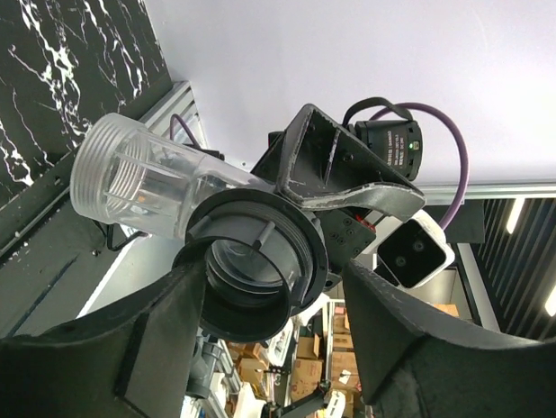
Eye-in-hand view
Work out how far pixel 227,158 is from the camera's viewpoint.
87.9 cm
At what distance from the camera does pixel 310,26 appear?
65.0 cm
Quick one: depth of pixel 488,254?
427.1 cm
Pixel 101,185 to pixel 488,254, how far?
493.8 cm
What is the depth value of pixel 246,298?
16.3 cm
In this picture, how far from the camera is pixel 64,305?
41.4 cm
Is pixel 101,185 less than 20 cm away from where the picture was taken?
Yes
